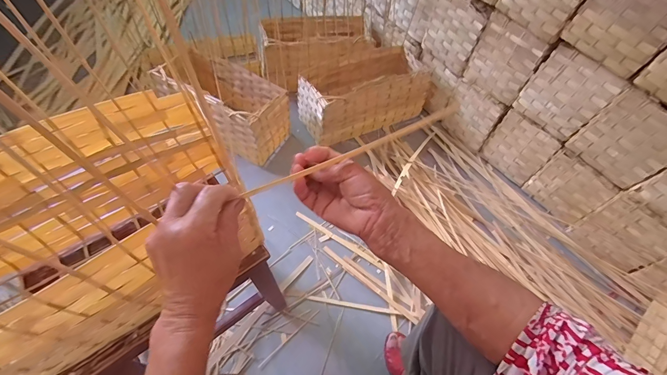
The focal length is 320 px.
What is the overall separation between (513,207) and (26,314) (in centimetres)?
114.1

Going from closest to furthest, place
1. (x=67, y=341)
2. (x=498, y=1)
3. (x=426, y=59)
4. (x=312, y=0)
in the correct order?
(x=67, y=341), (x=498, y=1), (x=426, y=59), (x=312, y=0)

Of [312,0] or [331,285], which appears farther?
[312,0]

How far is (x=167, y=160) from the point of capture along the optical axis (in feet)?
1.766

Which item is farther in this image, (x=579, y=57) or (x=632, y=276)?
(x=632, y=276)

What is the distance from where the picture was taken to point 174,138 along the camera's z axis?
51.3cm

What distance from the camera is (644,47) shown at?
2.190 ft

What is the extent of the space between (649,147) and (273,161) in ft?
3.263

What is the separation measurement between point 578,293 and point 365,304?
591 millimetres

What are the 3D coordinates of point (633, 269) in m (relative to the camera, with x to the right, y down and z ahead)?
(0.818, 0.223, 0.874)

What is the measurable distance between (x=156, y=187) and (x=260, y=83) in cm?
63.3

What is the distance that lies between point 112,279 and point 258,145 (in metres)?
0.713

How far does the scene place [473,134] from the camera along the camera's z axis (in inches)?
43.78

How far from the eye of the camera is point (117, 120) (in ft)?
1.464

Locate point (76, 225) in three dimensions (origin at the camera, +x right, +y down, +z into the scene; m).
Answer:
(-0.411, 0.061, 0.514)

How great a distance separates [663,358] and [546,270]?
0.976ft

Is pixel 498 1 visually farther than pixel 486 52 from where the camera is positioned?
No

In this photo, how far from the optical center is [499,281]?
32.4 centimetres

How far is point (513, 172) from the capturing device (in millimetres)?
1072

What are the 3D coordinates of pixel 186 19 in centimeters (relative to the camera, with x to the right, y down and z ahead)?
(-82.0, -93.3, 178.3)

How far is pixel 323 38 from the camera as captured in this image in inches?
45.10

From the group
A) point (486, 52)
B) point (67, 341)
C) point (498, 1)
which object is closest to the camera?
point (67, 341)

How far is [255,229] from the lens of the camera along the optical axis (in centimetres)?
49.2
